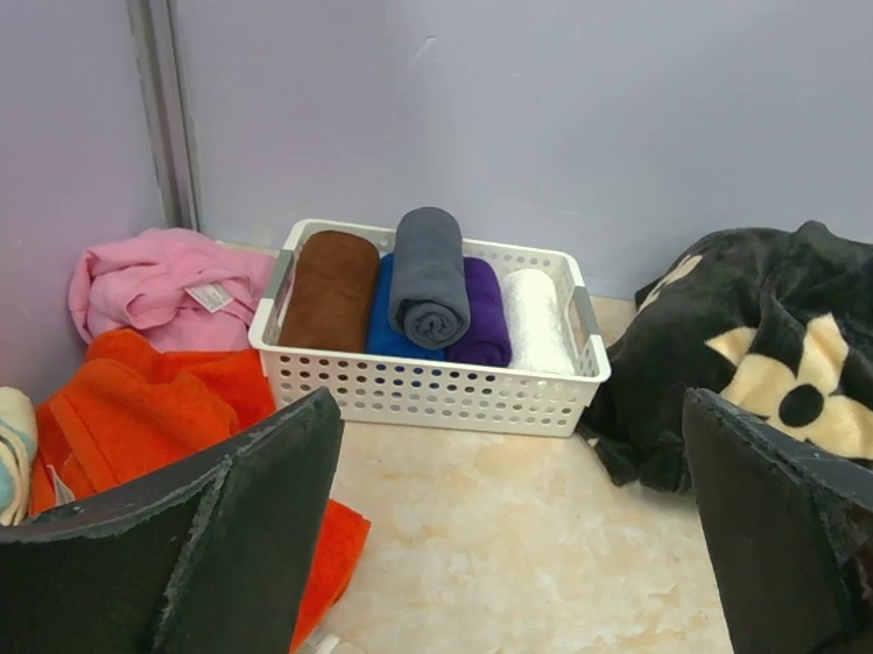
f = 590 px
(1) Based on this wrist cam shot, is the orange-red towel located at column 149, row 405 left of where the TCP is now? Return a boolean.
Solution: True
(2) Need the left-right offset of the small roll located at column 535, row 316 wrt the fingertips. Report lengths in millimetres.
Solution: Right 24 mm
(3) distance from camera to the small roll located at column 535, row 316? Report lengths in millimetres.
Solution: 587 mm
